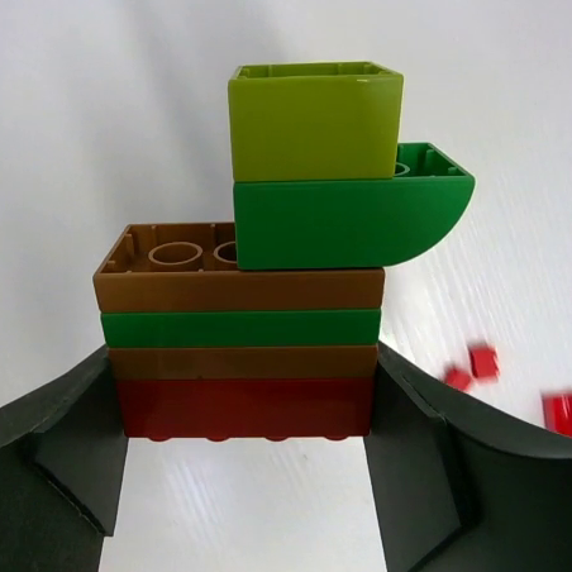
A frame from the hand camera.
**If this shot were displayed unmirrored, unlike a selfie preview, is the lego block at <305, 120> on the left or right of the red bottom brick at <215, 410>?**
right

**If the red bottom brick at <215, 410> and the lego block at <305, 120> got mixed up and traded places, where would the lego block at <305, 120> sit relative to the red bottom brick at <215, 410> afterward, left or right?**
left

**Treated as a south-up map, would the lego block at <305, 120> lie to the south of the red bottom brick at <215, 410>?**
yes

